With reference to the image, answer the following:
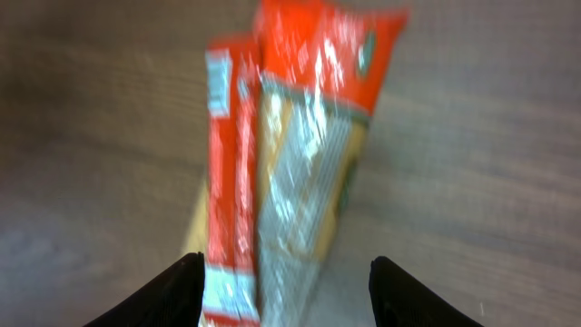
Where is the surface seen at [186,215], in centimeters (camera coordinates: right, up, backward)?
(-7.1, -3.8, -20.7)

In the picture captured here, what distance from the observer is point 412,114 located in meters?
0.174

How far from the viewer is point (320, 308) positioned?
18.1cm

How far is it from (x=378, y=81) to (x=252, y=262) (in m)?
0.118

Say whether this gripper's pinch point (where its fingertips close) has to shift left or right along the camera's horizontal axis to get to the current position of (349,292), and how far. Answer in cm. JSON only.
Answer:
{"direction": "right", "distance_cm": 3.8}

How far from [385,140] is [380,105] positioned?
0.021 metres

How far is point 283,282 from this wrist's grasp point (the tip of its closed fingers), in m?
0.069

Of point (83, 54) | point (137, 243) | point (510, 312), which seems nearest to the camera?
point (510, 312)

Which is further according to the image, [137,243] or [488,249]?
[137,243]

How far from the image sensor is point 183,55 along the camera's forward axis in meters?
0.214

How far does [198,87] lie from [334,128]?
11.1 centimetres

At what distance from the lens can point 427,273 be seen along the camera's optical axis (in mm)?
168

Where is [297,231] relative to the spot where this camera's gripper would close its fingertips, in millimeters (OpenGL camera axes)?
(5, -2, -61)

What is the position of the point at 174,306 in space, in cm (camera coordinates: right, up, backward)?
(-2.8, -3.6, -7.2)

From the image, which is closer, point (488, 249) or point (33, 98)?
point (488, 249)

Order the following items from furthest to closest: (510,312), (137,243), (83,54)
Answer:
(83,54)
(137,243)
(510,312)

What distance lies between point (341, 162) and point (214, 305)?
0.338 feet

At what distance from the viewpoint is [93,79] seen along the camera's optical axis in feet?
0.764

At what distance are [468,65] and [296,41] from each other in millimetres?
101

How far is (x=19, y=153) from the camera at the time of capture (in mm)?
249

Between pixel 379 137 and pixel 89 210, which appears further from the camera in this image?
pixel 89 210

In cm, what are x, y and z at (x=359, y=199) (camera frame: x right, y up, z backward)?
(4.3, -2.2, -17.9)

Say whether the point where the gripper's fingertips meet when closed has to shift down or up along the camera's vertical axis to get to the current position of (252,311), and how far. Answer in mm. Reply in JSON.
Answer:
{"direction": "down", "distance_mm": 42}

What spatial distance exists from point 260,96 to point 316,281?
4.24 inches

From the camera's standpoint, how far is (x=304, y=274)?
15.8 cm

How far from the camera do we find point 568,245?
0.152 m

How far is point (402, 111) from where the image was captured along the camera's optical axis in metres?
0.175
